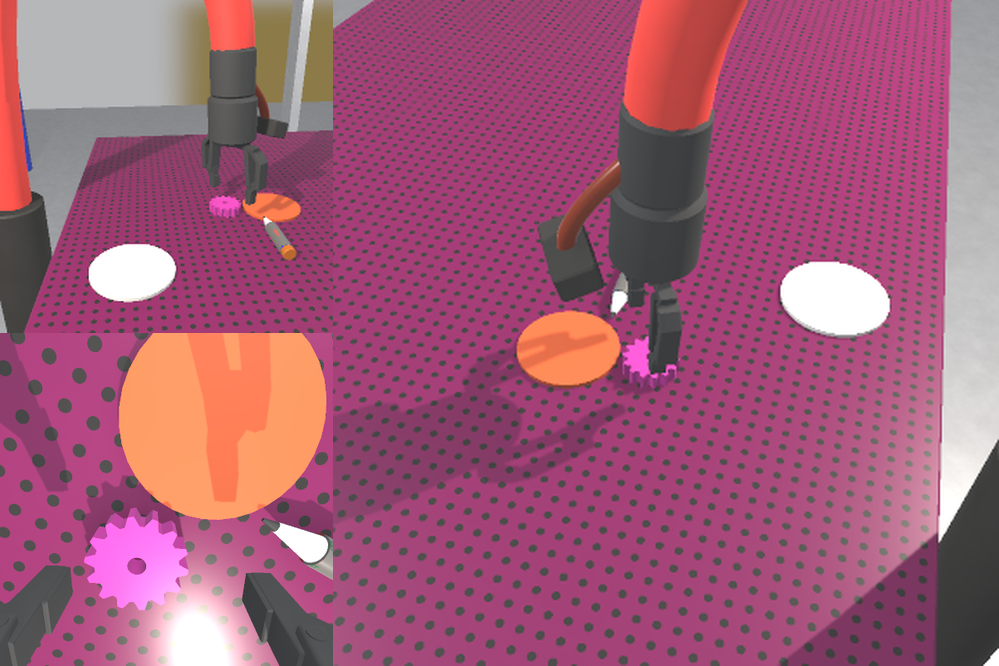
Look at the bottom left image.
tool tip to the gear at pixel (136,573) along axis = 0.7 in
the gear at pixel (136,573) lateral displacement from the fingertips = left 0.4 in
